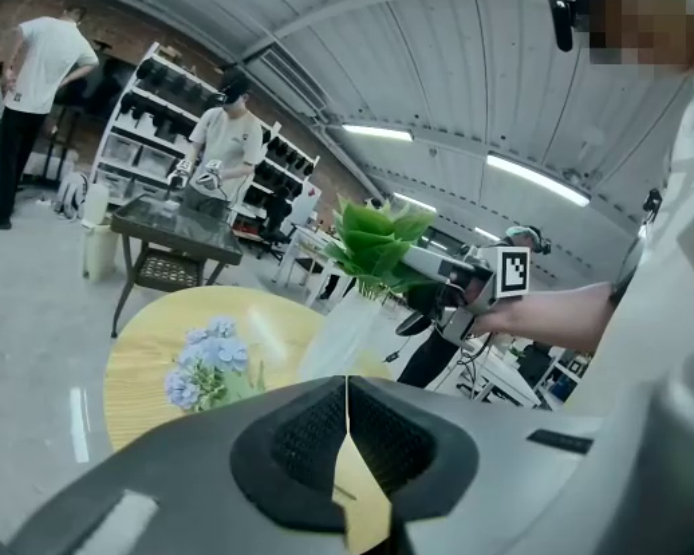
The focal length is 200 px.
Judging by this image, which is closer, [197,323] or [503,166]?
[197,323]

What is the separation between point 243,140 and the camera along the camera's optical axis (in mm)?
1160

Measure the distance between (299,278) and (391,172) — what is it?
3.48 metres

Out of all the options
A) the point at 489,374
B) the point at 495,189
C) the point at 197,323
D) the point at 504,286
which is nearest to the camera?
the point at 504,286

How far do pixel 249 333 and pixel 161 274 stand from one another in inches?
39.42

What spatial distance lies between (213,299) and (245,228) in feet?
10.86

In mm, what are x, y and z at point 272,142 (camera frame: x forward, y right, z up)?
(2658, -1127, 2066)

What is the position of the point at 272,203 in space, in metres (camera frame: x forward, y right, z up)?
(2.888, -1.133, 1.141)

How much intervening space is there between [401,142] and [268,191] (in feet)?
8.01

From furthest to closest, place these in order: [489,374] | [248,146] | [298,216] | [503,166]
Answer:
[298,216] > [503,166] > [248,146] > [489,374]

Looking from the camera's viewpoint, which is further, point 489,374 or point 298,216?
point 298,216

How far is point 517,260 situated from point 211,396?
1.307 ft

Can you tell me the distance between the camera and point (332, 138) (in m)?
3.82

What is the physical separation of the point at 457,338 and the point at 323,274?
1904mm

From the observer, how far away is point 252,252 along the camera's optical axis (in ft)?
10.11

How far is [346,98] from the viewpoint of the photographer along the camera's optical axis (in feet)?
8.46

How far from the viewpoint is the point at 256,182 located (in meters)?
2.86

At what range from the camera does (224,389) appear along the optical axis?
179 millimetres

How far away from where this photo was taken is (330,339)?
0.27 meters

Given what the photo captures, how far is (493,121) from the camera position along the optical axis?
1.59 m

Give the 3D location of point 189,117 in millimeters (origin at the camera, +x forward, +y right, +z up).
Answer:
(1674, -1889, 1946)

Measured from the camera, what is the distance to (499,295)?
22.3cm

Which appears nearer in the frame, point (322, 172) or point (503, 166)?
point (503, 166)
